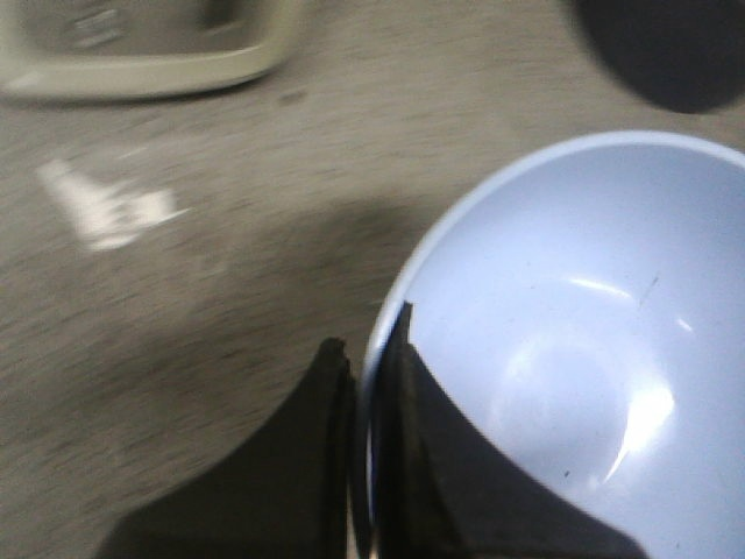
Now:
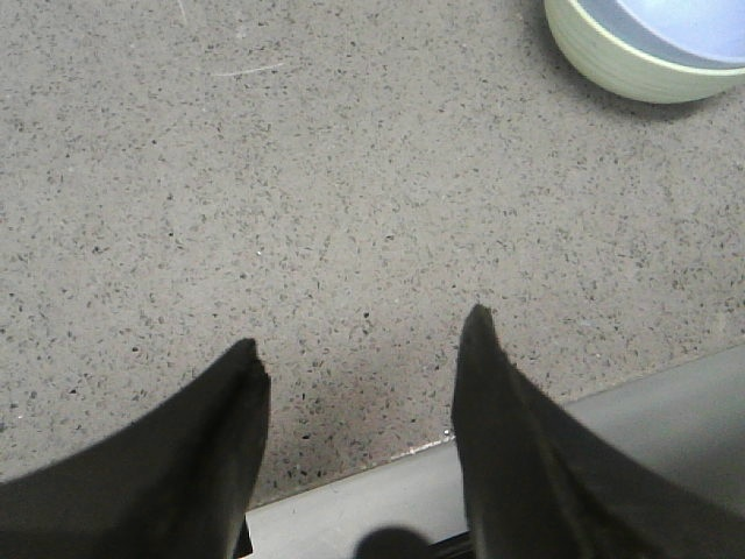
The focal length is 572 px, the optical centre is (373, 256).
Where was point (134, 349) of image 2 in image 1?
out of view
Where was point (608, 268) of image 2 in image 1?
out of view
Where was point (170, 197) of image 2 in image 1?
out of view
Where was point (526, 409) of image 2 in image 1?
on the gripper
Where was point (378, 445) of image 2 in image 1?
out of view
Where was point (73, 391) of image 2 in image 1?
out of view
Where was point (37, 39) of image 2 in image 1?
out of view
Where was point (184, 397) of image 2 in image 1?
on the gripper
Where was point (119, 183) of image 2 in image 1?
out of view
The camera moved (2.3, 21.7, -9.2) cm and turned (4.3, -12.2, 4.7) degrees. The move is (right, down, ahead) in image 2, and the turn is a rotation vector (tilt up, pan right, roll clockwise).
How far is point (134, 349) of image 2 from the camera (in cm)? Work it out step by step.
In image 1: out of view, so can't triangulate
Depth ≈ 25.0 cm
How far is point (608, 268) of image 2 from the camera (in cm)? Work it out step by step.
In image 1: out of view, so can't triangulate
Depth ≈ 28.5 cm
